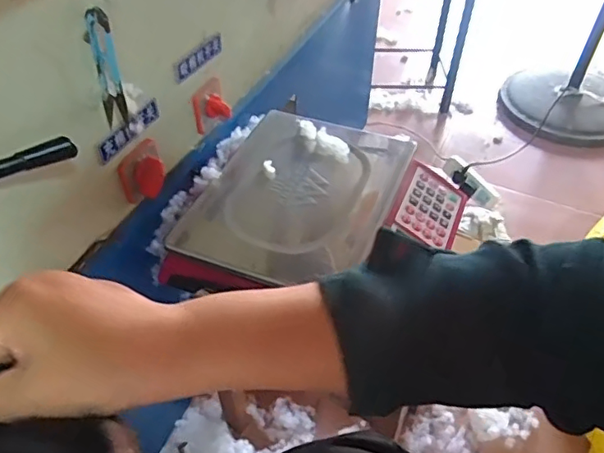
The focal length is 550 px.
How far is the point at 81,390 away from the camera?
25.7 cm

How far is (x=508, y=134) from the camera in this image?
1.638 m

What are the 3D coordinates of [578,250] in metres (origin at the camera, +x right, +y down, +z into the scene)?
(0.154, 0.013, 0.304)

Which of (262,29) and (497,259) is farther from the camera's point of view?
(262,29)

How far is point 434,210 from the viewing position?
74.7cm

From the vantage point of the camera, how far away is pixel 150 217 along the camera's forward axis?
0.675 m

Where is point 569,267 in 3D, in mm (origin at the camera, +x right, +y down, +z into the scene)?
(143, 22, 293)

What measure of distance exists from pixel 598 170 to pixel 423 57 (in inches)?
26.81

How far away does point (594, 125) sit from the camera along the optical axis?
1.645 metres

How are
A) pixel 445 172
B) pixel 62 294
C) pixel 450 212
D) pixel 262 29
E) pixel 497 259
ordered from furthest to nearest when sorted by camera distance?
pixel 445 172 > pixel 262 29 > pixel 450 212 > pixel 497 259 > pixel 62 294

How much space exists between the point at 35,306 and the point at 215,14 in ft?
1.933

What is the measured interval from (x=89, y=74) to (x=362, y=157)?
36.2 centimetres

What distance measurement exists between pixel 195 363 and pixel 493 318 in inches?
6.04

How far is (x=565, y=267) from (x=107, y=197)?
47.6cm

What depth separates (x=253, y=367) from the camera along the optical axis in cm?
27.9

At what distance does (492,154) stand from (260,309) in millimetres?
1465

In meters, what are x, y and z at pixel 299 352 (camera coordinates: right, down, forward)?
(-0.001, 0.064, 0.283)

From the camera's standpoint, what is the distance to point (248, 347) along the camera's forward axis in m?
0.279

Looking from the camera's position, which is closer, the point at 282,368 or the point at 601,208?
the point at 282,368

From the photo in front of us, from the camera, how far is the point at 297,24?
925 mm

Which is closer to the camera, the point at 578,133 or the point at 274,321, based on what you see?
the point at 274,321

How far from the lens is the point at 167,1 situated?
0.675 m

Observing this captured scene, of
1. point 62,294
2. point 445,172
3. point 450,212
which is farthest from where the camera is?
point 445,172
